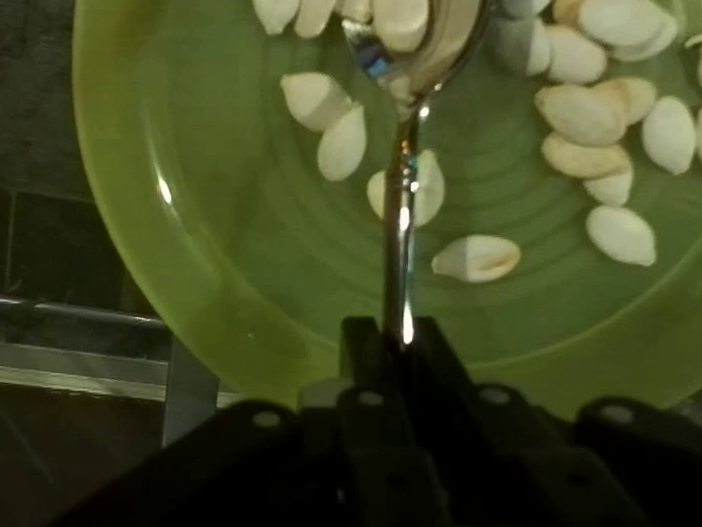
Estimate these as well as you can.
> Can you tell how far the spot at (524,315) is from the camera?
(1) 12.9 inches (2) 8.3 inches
(2)
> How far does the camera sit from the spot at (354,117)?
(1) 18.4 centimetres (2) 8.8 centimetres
(1)
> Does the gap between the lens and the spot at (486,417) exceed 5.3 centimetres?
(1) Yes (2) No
(1)
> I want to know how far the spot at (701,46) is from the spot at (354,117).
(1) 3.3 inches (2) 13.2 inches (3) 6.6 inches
(1)
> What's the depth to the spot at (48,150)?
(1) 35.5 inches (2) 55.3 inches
(1)
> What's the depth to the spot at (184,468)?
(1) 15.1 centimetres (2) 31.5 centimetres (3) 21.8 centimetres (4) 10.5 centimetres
(4)
